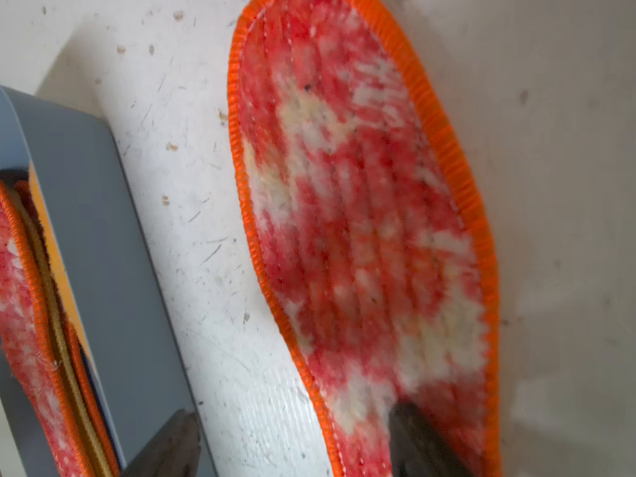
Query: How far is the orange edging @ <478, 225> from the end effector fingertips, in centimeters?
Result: 7.6
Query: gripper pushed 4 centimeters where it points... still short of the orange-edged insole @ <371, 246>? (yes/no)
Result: No
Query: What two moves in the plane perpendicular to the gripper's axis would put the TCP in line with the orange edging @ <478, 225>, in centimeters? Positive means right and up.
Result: [4.7, 5.9]
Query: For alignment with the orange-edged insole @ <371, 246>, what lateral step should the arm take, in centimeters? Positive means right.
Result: 2.4
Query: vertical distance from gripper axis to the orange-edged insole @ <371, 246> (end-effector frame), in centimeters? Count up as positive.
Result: 4.9
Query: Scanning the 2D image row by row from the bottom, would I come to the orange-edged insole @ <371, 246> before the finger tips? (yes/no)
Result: No
